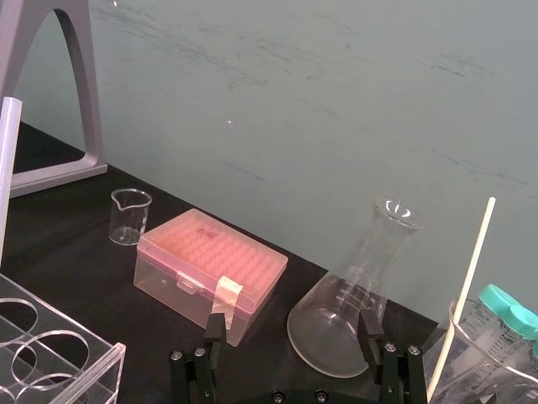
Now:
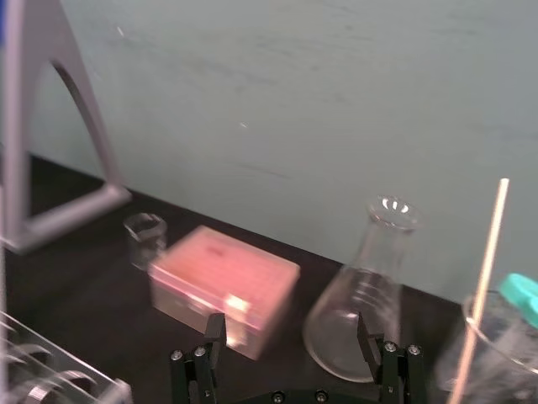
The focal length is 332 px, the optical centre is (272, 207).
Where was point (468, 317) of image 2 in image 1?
[453, 321]
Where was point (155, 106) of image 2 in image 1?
[139, 87]
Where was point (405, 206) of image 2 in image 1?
[407, 211]
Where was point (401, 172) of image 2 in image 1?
[376, 191]
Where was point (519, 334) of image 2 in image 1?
[494, 338]
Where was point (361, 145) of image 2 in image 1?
[343, 159]
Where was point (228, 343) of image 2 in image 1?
hidden
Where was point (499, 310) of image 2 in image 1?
[473, 318]
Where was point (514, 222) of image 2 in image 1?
[469, 251]
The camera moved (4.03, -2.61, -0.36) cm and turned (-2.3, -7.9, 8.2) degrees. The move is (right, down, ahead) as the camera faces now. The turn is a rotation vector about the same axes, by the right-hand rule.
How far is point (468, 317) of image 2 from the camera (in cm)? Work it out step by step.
Match in image 1: (453, 321)
Lens distortion: small
Without the rotation = (453, 321) rotated by (2.3, 7.9, -8.2) degrees = (530, 284)
Parallax in x = 530 − 468 = 62 px
Pixels from centre = 530 − 272 = 258 px
Depth = (focal length × move right − pixels from centre × move ahead) ÷ parallax = (332 × 4.03 − 258 × (-0.36)) ÷ 62 = (1337.96 − (-92.88)) ÷ 62 = 1430.84 ÷ 62 = 23.1 cm
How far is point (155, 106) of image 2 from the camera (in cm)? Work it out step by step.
Match in image 1: (139, 87)
Lens distortion: small
Without the rotation = (139, 87) rotated by (2.3, 7.9, -8.2) degrees = (172, 94)
Parallax in x = 172 − 155 = 17 px
Pixels from centre = 172 − 272 = -100 px
Depth = (focal length × move right − pixels from centre × move ahead) ÷ parallax = (332 × 4.03 − (-100) × (-0.36)) ÷ 17 = (1337.96 − 36) ÷ 17 = 1301.96 ÷ 17 = 76.6 cm
